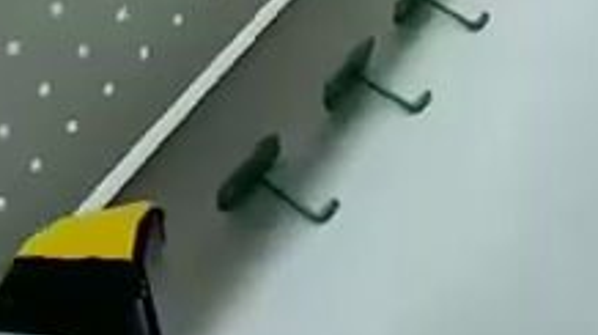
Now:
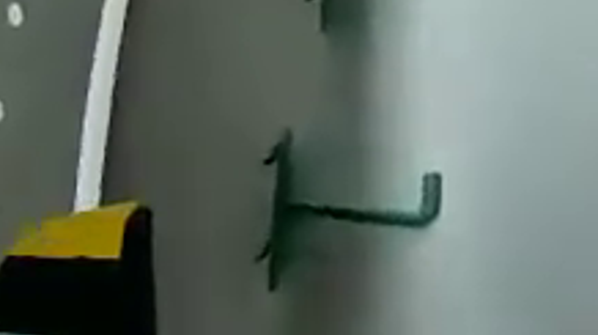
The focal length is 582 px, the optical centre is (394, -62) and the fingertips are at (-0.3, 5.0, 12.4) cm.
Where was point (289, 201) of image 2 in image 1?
[260, 175]
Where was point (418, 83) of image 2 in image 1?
[359, 156]
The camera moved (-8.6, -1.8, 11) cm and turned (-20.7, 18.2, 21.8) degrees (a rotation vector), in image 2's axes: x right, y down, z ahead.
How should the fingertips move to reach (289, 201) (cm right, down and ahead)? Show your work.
Match in image 1: (260, 175)
Lens distortion: too large to triangulate
Estimated depth ≈ 14.6 cm
Right of the camera ≈ -2.9 cm
Down from the camera ≈ 7.2 cm
Offset = (right, down, depth) - fingertips = (-2.9, 7.2, 14.6) - (-0.3, 5.0, 12.4) = (-2.6, 2.2, 2.2) cm
Would the fingertips close on that exact spot? no
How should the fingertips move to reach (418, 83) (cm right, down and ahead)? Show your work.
Match in image 1: (359, 156)
Lens distortion: small
With the camera's turn undone = (359, 156) rotated by (20.7, -18.2, -21.8) degrees = (221, -23)
Disparity in x = 221 - 418 = -197 px
Pixels from centre = 221 - 394 = -173 px
Depth = (focal length · move right - pixels from centre · move ahead) / disparity = (582 · (-8.6) - (-173) · 11) / (-197) = (-5005.2 - (-1903)) / (-197) = -3102.2 / (-197) = 15.7 cm
Right of the camera = (x - centre x) · depth / focal length = (418 - 394) · 15.7 / 582 = 0.6 cm
Down from the camera = (y - centre y) · depth / focal length = (83 - (-62)) · 15.7 / 582 = 3.9 cm
Offset = (right, down, depth) - fingertips = (0.6, 3.9, 15.7) - (-0.3, 5.0, 12.4) = (0.9, -1.1, 3.3) cm
Would the fingertips close on that exact spot? no
